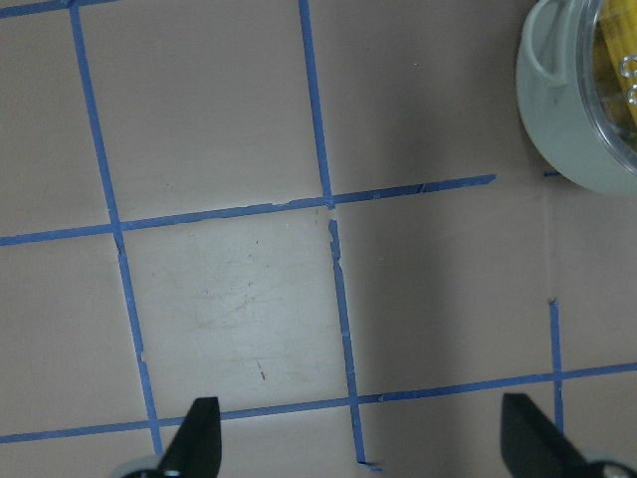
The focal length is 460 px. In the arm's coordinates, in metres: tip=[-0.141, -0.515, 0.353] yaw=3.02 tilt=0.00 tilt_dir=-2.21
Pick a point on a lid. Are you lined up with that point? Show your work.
Lid: pixel (607, 49)
Where the gripper would land: (334, 257)
Gap right in the picture ≈ 0.249 m
Gap up in the picture ≈ 0.197 m
Picture right, in the arm's axes = (cos(yaw), sin(yaw)) = (cos(3.02), sin(3.02)) = (-0.993, 0.121)
Picture up, in the arm's axes = (-sin(yaw), cos(yaw)) = (-0.121, -0.993)
Move = gap right × picture right + gap up × picture up = 0.249 × (-0.993, 0.121) + 0.197 × (-0.121, -0.993) = (-0.271, -0.165) m
Goal = tip + move = (-0.141, -0.515) + (-0.271, -0.165) = (-0.412, -0.680) m
Length of the move = √((-0.271)² + (-0.165)²) = 0.317 m
Lined up (within 0.02 m)? 0.317 ≥ 0.02, so no
